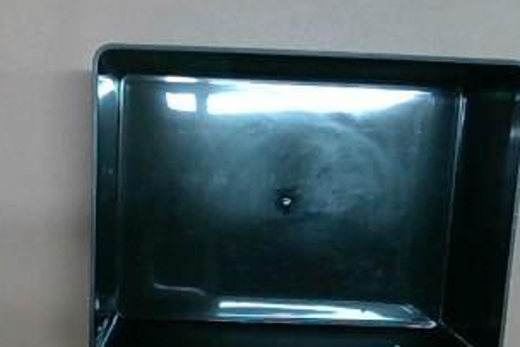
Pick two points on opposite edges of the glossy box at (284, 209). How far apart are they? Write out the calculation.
True size ≈ 33.1 cm
Opposite edges: (95, 203), (514, 217)
Apparent size = √((514 − 95)² + (217 − 203)²) = 419 px
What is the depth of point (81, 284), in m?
0.606
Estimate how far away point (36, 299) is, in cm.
60.8
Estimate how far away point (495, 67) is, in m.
0.483
